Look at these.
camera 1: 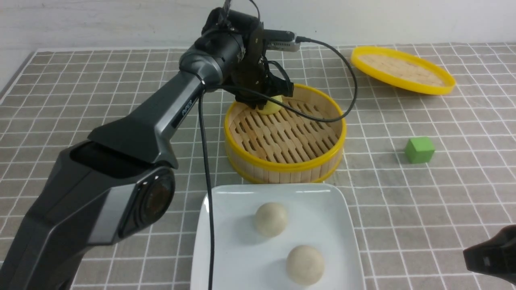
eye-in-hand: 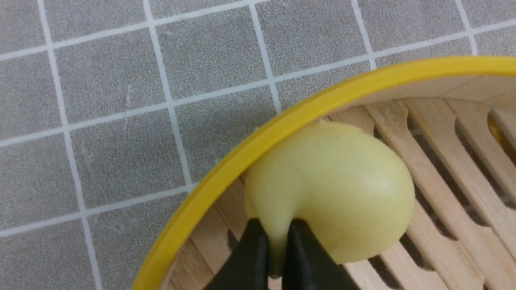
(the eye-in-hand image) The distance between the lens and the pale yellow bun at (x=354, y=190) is 102 millimetres.
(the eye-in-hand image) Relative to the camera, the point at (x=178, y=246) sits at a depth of 103 millimetres.
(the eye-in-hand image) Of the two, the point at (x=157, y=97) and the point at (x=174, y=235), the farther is the point at (x=157, y=97).
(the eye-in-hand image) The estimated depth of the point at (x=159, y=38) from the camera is 170 millimetres.
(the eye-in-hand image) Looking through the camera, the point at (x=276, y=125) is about 105 millimetres away.
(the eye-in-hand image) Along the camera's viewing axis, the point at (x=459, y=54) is 173 millimetres out.
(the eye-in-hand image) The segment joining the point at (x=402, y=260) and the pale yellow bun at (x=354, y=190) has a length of 54 millimetres.
